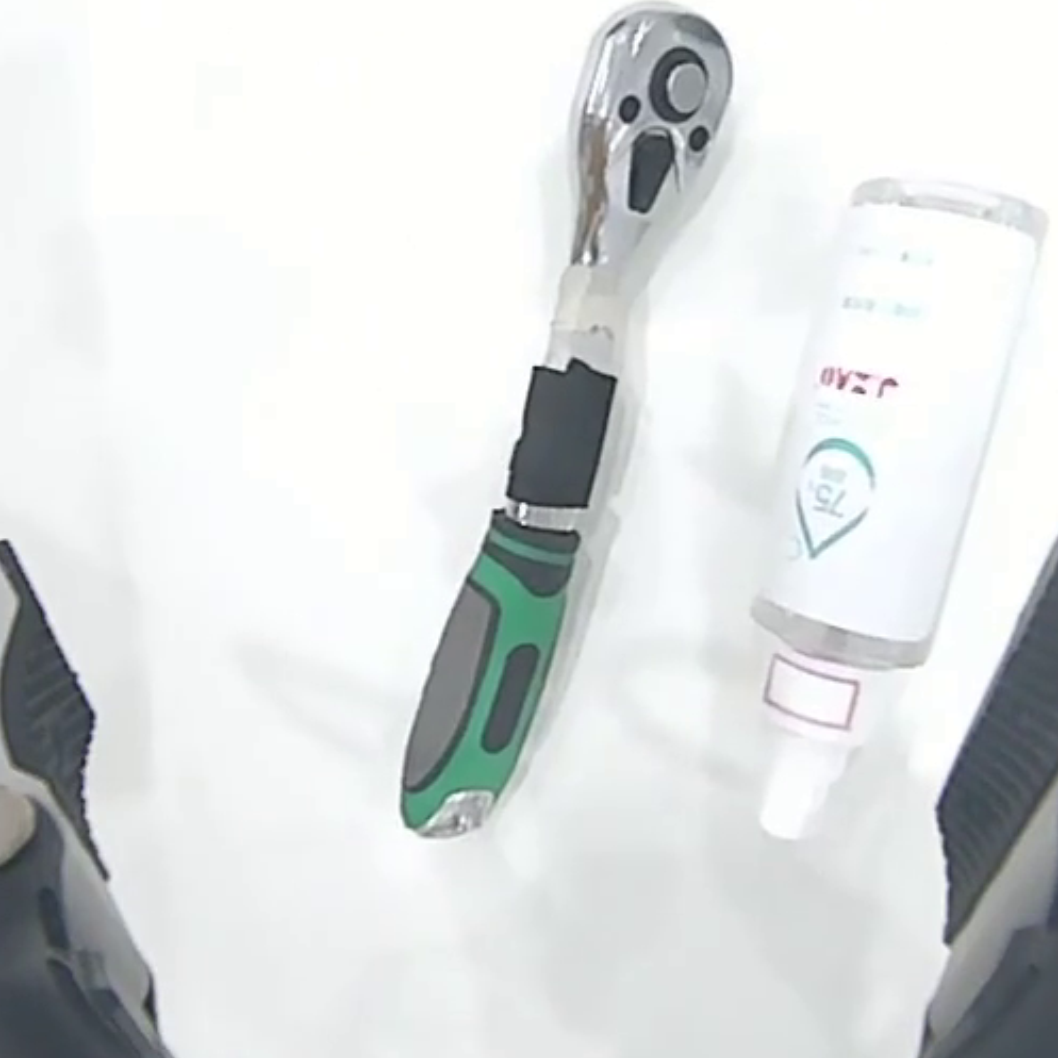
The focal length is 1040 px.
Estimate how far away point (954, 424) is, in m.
0.205
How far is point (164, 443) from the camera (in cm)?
28.6
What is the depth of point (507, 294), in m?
0.257
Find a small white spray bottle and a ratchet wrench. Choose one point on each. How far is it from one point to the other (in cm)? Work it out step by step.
Small white spray bottle: pixel (895, 424), depth ≈ 20.5 cm
Ratchet wrench: pixel (577, 424), depth ≈ 23.6 cm
Gap across the image ≈ 6.4 cm
Depth gap = 23.6 - 20.5 = 3.1 cm
Distance = sqrt(gap across the image^2 + depth gap^2) = sqrt(6.4^2 + 3.1^2) = 7.1 cm
